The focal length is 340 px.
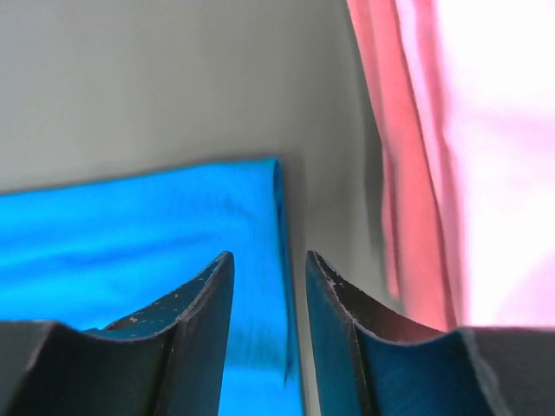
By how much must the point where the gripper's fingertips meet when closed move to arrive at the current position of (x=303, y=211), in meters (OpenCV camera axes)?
(0.017, -0.020, 0.022)

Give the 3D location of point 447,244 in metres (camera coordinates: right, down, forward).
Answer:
(0.059, 0.012, 0.116)

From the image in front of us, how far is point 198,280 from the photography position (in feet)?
0.347

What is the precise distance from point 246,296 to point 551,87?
150 millimetres

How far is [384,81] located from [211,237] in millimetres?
111

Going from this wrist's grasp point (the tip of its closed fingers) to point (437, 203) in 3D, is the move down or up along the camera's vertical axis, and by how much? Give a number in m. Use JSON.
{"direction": "up", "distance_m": 0.023}

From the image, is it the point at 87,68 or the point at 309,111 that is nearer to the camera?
the point at 309,111

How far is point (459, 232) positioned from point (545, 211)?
2.4cm

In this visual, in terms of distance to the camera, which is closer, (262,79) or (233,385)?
(262,79)

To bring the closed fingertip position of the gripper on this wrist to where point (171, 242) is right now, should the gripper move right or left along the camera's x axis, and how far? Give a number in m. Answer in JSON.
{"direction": "left", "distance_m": 0.054}

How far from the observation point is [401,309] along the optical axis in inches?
6.59

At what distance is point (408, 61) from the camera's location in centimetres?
10.9

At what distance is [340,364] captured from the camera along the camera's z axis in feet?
0.241

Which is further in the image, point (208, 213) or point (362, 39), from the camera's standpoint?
point (208, 213)

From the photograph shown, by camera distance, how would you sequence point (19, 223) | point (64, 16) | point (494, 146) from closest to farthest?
1. point (494, 146)
2. point (64, 16)
3. point (19, 223)

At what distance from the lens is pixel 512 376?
31mm

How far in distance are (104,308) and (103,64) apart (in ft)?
0.468

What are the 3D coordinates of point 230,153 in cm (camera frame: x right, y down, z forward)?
(-2.4, -2.9, 17.4)

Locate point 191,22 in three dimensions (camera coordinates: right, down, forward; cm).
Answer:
(-4.2, -9.3, 16.6)

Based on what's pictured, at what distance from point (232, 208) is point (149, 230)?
5.2cm

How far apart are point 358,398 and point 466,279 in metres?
0.067

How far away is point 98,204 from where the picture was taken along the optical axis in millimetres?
193

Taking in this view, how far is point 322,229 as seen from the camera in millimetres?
170

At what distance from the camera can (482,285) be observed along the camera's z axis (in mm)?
107

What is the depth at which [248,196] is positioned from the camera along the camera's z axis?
0.168 metres

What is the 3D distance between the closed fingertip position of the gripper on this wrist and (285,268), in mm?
30

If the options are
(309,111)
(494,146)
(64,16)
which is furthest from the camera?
(64,16)
